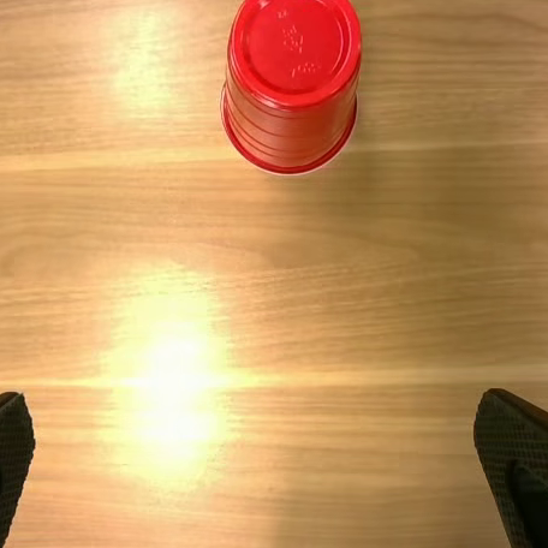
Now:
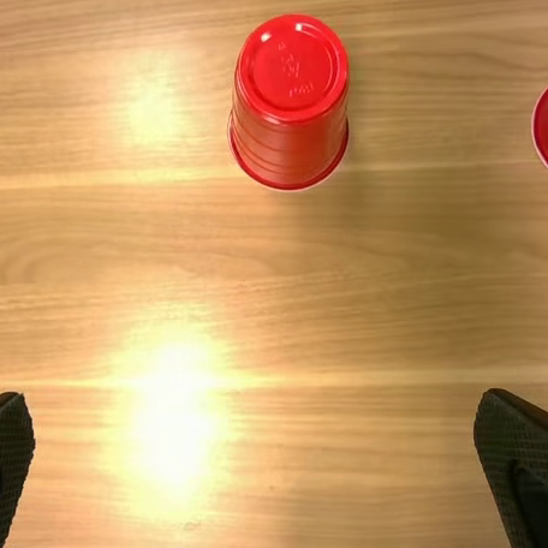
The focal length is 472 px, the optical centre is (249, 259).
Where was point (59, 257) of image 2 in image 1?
[38, 249]
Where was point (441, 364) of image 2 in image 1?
[451, 362]
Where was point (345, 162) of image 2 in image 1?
[352, 142]
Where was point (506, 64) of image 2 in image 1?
[537, 27]
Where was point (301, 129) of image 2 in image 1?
[304, 114]
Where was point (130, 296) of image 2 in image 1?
[116, 290]
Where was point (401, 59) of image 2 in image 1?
[418, 22]
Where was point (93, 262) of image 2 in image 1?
[75, 254]
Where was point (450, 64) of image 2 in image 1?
[473, 27]
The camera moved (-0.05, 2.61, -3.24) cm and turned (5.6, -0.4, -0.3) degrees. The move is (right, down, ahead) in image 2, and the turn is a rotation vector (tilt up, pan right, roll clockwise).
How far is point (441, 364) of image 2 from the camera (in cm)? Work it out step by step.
In image 1: (451, 362)
Lens distortion: small
Without the rotation = (451, 362) rotated by (-5.6, 0.4, 0.3) degrees = (460, 413)
Parallax in y = 413 - 364 = 49 px
Pixels from centre = 413 - 259 = 154 px
Depth = (focal length · move down - pixels from centre · move ahead) / parallax = (472 · 2.61 - 154 · (-3.24)) / 49 = (1231.92 - (-498.96)) / 49 = 1730.88 / 49 = 35.3 cm
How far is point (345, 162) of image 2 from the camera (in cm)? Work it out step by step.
In image 1: (352, 142)
Lens distortion: small
Without the rotation = (352, 142) rotated by (-5.6, 0.4, 0.3) degrees = (354, 190)
Parallax in y = 190 - 162 = 28 px
Pixels from centre = 190 - 259 = -69 px
Depth = (focal length · move down - pixels from centre · move ahead) / parallax = (472 · 2.61 - (-69) · (-3.24)) / 28 = (1231.92 - 223.56) / 28 = 1008.36 / 28 = 36.0 cm
